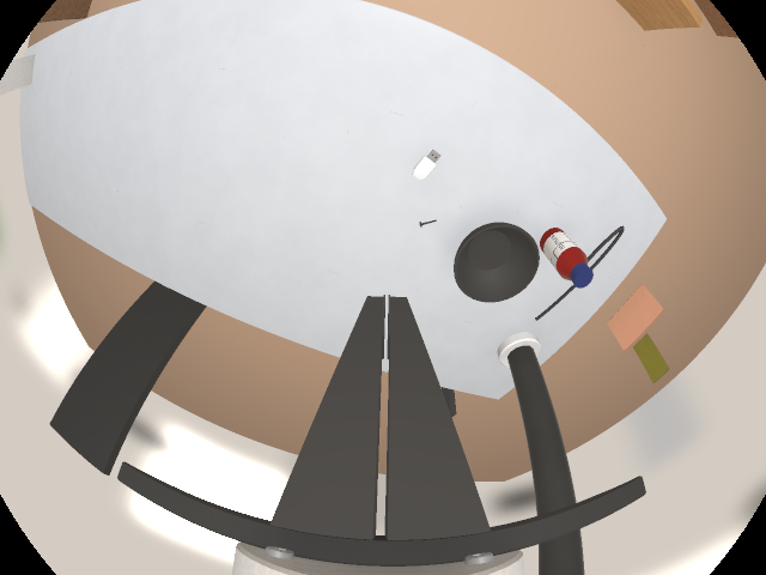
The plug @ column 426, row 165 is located 25.8 cm from the end effector's fingertips.
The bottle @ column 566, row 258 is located 30.3 cm from the end effector's fingertips.
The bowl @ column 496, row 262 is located 32.9 cm from the end effector's fingertips.
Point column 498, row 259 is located 32.7 cm from the end effector's fingertips.
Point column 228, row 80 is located 37.4 cm from the end effector's fingertips.
